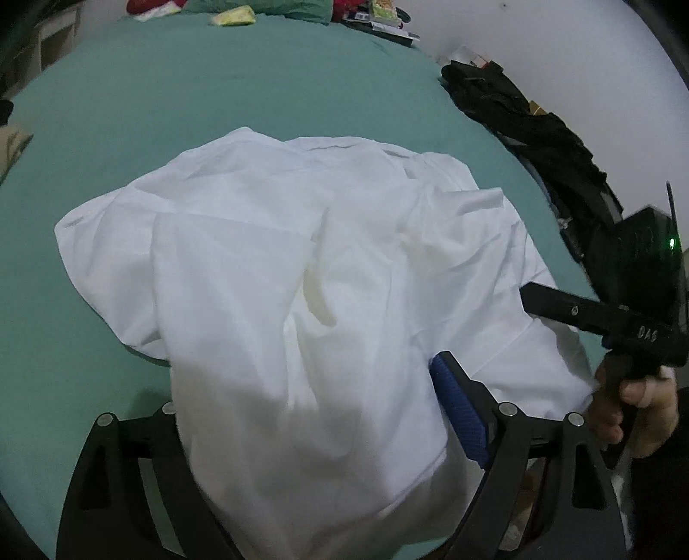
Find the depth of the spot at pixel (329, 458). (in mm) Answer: Approximately 79 mm.
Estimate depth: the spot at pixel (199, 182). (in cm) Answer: 12.5 cm or so.
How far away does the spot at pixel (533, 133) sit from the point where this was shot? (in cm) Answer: It's 37.9 cm away.
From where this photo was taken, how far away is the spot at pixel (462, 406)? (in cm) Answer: Somewhere near 8.4 cm.
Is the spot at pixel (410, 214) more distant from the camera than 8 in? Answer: No.
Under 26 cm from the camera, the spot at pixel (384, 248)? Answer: Yes.
